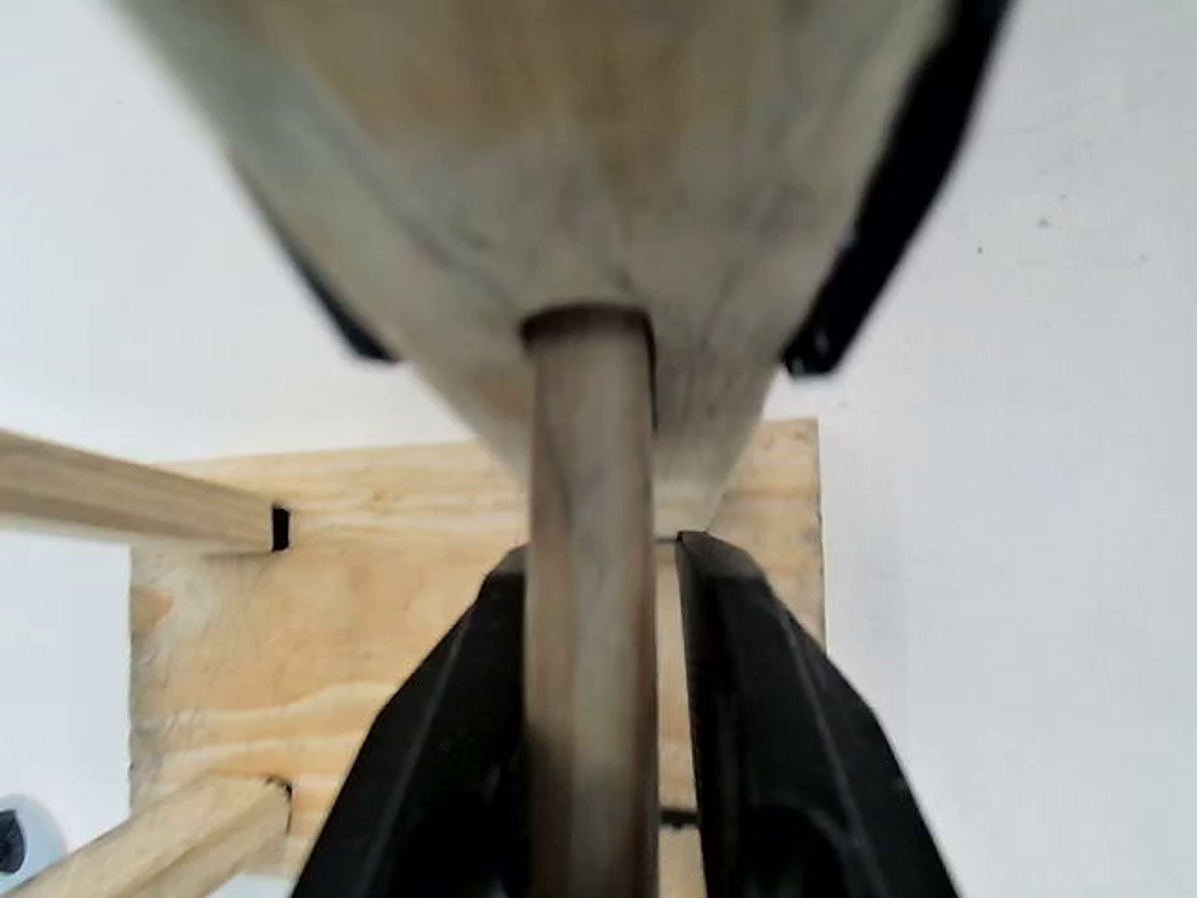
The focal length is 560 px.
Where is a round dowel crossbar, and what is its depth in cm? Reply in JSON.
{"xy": [590, 429], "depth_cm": 5.8}
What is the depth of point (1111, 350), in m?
0.16
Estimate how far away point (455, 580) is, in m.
0.17
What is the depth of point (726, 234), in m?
0.05
